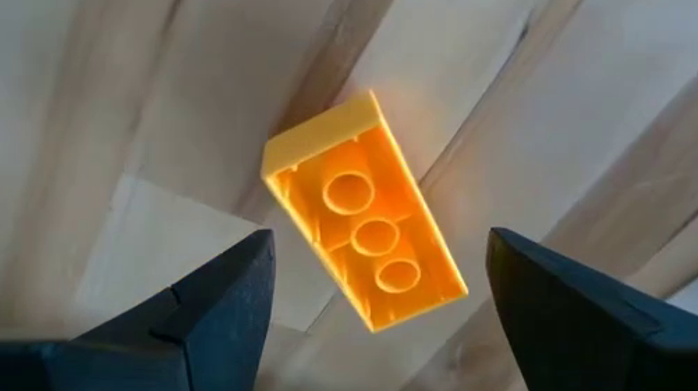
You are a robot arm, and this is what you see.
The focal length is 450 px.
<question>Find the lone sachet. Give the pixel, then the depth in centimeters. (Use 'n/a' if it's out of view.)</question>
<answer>n/a</answer>
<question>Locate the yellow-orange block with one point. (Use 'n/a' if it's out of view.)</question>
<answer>(369, 212)</answer>
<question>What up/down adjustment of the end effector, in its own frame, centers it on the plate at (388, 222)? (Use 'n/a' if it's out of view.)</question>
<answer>n/a</answer>
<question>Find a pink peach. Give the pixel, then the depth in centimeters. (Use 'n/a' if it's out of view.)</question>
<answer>n/a</answer>
